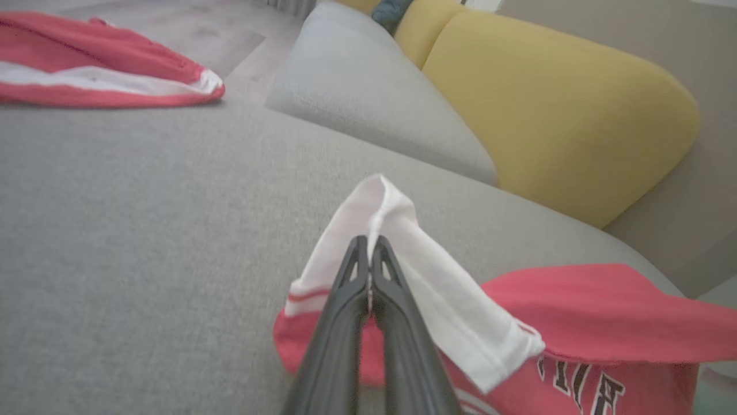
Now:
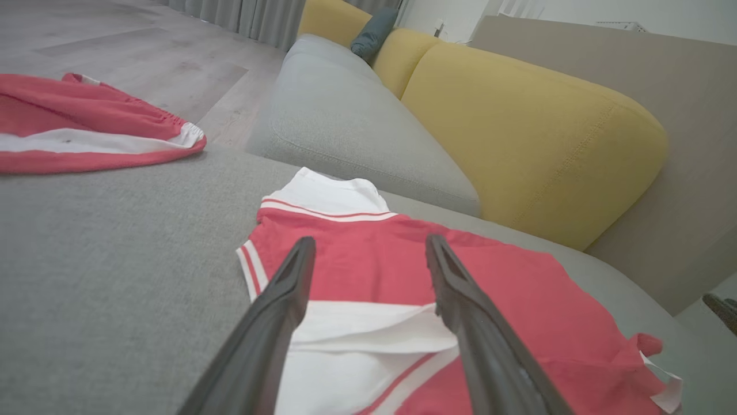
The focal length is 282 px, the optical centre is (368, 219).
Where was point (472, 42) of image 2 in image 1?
[500, 10]
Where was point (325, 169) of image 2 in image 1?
[341, 129]
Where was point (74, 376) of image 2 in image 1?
[101, 276]
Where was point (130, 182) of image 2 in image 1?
[153, 120]
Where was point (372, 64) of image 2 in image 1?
[393, 33]
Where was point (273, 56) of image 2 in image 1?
[292, 24]
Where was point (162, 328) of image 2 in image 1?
[183, 244]
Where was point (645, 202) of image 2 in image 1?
[670, 181]
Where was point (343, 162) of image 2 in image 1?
[359, 125]
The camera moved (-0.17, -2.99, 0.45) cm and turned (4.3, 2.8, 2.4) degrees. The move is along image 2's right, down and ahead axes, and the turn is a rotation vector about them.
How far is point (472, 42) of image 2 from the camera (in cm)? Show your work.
Match in image 1: (500, 10)
Lens distortion: small
Corrected for the turn = (500, 10) rotated by (-4.3, -2.8, -2.4) degrees = (470, 40)
Shift in x = 470 - 472 = -2 px, too small to triangulate
Depth: about 161.3 cm
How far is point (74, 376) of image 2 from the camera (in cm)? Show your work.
Match in image 1: (101, 276)
Lens distortion: too large to triangulate
Depth: about 12.5 cm
